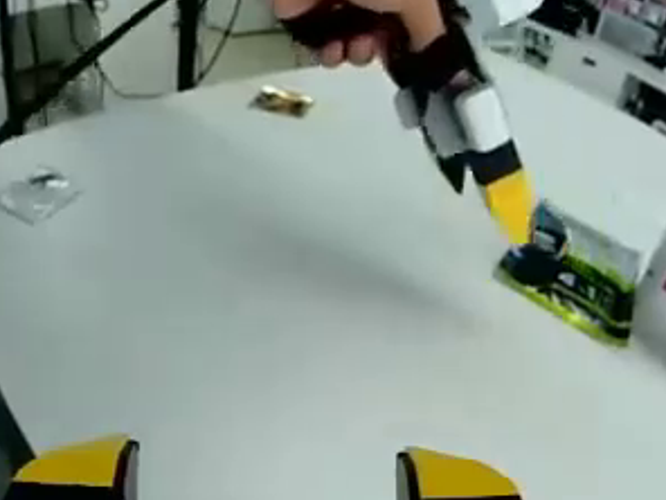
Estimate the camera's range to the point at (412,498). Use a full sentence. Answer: The point at (412,498) sits 89 mm from the camera.
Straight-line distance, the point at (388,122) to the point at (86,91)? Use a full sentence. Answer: The estimated distance from the point at (86,91) to the point at (388,122) is 1746 mm.
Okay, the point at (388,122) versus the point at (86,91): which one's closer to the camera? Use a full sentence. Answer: The nearer to the camera, of the point at (388,122) and the point at (86,91), is the point at (388,122).
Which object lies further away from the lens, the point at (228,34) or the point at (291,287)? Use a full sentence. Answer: For the point at (228,34) versus the point at (291,287), the deeper object is the point at (228,34).
